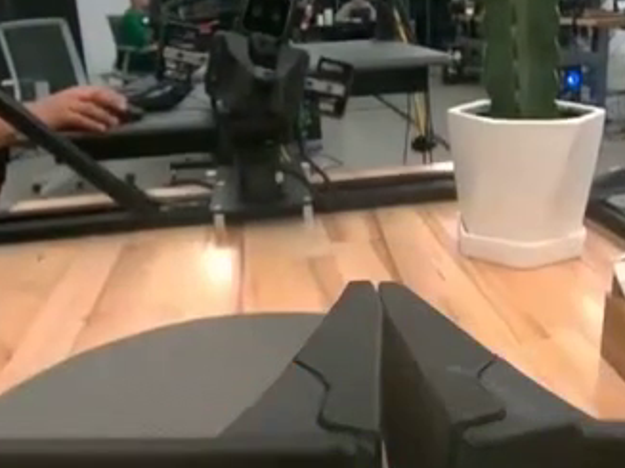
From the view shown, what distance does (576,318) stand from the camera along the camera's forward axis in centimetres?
49.2

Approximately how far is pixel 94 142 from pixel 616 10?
4799 millimetres

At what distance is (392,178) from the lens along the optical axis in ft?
2.710

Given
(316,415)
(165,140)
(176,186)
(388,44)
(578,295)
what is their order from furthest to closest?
(388,44), (165,140), (176,186), (578,295), (316,415)

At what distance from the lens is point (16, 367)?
18.83 inches

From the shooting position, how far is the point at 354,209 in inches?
30.46

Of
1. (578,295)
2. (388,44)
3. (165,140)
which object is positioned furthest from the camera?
(388,44)

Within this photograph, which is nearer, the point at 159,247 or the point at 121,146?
the point at 159,247

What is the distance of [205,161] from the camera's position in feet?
3.589

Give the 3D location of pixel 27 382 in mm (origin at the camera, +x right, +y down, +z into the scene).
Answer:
(-206, 108, 455)

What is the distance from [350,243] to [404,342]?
59.0 cm

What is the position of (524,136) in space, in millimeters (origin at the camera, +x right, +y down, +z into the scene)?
(186, -86, 539)

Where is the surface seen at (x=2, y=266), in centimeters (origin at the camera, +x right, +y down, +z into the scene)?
(-33.6, 3.5, 67.5)

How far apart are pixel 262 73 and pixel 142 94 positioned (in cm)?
70.8

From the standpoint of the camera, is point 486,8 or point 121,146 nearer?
point 486,8

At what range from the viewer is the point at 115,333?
51.9 cm

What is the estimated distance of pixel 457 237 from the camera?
2.091 feet

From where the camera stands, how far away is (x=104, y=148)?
1.080 m

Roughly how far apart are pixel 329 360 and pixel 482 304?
0.472 meters

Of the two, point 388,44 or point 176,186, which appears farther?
point 388,44

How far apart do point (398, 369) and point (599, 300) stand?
0.489 meters

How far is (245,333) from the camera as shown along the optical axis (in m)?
0.501
